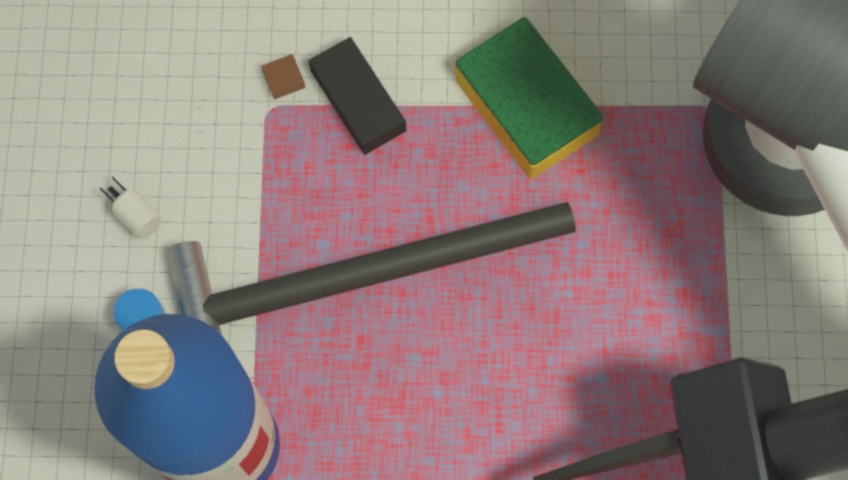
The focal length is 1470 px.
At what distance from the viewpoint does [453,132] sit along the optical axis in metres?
1.179

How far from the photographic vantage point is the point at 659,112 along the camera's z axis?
1.182 meters

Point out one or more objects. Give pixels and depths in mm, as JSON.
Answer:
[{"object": "box", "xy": [357, 95], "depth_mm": 1163}, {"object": "sponge", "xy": [528, 97], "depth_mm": 1145}]

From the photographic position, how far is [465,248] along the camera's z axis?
112.5 cm

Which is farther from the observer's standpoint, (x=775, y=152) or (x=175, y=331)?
(x=775, y=152)

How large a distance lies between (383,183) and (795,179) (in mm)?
319

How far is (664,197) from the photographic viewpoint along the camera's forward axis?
1.161 metres

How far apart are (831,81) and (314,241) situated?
19.73 inches

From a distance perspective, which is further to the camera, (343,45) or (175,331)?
(343,45)

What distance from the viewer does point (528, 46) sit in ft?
3.799

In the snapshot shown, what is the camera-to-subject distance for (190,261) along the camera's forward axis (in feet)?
3.681

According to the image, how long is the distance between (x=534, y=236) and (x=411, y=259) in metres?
0.097

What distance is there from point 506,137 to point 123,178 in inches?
12.04

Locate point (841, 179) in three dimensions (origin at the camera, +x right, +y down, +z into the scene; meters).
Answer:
(0.221, -0.032, 0.780)

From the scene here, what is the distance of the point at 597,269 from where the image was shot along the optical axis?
1.144 metres

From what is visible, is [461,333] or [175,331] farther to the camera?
[461,333]

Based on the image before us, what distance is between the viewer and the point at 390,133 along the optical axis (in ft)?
3.811

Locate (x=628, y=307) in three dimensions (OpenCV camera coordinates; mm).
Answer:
(158, 52, 1135)
